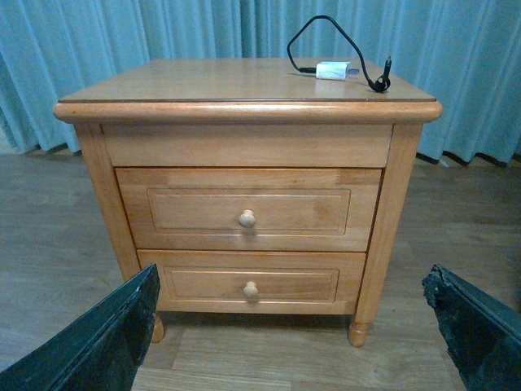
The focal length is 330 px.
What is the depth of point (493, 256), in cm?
85.3
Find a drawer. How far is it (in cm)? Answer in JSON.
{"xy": [248, 208], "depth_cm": 47.1}
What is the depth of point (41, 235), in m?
0.968
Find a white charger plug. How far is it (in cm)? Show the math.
Position in the image: (334, 71)
Endpoints: (316, 69), (347, 71)
Size in the image = sqrt((347 - 316)^2 + (71 - 69)^2) = 31 px
Physical size ≈ 4.5 cm
Distance = focal length * physical size / size in the image = 330 * 4.5 / 31 = 47.9 cm
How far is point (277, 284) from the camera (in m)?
0.546
